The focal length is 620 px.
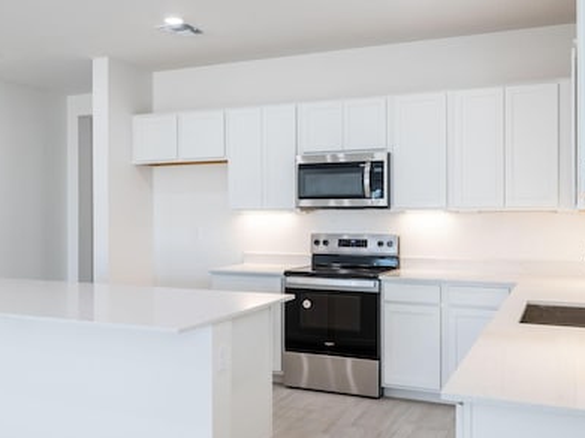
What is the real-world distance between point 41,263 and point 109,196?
1.86 meters

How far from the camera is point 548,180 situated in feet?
13.5

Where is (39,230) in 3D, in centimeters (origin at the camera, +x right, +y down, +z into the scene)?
(-266, 12, 649)

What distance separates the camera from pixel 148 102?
18.5 feet

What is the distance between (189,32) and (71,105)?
117 inches

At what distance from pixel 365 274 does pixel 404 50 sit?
1.78 meters

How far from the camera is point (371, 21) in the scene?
4.23 m

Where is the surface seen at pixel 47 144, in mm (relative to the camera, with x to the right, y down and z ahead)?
(-2621, -800, 6583)

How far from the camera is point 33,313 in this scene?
2.66m

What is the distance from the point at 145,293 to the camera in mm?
3220

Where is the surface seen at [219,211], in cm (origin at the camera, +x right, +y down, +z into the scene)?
(-65, -7, 546)

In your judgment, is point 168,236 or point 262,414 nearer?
point 262,414

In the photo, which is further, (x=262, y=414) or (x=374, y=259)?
(x=374, y=259)

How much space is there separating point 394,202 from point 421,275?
0.57 m

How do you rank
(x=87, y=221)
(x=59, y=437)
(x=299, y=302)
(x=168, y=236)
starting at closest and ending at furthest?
(x=59, y=437), (x=299, y=302), (x=168, y=236), (x=87, y=221)

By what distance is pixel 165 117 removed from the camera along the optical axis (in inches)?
207

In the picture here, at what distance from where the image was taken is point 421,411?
160 inches

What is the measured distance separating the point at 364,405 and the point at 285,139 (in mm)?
2049

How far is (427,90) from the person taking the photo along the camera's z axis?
4.74 metres

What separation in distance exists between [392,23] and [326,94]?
941mm

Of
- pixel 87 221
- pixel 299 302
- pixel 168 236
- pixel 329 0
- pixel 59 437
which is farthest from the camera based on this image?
pixel 87 221

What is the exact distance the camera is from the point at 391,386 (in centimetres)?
432

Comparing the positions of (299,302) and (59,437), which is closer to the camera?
(59,437)
